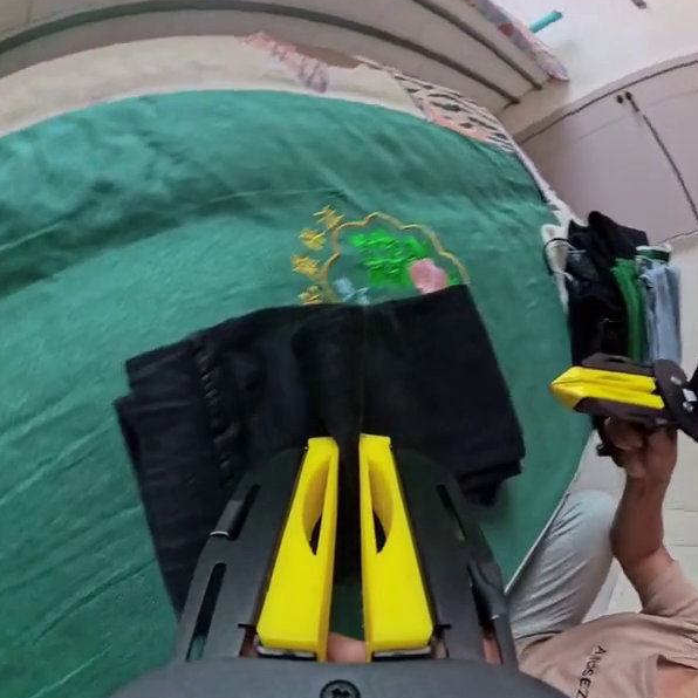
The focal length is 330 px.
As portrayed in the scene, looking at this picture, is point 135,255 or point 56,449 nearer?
point 56,449

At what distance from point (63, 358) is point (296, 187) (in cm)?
36.3

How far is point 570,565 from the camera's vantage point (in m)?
0.534

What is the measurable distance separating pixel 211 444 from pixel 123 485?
0.097 meters

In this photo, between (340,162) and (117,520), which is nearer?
(117,520)

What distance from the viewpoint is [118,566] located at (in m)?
0.206

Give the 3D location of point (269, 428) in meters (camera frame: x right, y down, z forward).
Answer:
(-0.070, 0.067, 0.279)

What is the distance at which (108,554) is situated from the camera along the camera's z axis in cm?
20.5

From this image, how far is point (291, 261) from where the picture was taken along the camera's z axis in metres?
0.419

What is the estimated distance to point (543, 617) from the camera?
505mm

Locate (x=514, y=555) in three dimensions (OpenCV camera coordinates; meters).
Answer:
(0.320, 0.367, 0.483)

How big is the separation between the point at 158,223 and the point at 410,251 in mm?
374

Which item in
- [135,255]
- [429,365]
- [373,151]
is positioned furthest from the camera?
[373,151]

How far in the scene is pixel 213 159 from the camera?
0.388 m

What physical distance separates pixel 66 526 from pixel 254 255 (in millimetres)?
351

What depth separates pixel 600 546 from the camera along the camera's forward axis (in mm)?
519

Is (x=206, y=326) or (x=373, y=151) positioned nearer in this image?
(x=206, y=326)

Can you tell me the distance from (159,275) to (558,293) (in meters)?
0.999

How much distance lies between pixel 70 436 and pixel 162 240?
0.757 feet

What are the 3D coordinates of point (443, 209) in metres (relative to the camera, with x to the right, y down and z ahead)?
(0.187, -0.294, 0.651)

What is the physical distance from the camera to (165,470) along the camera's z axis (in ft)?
0.753

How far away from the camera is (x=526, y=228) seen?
0.884m

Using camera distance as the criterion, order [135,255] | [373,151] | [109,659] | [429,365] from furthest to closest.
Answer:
[373,151]
[429,365]
[135,255]
[109,659]
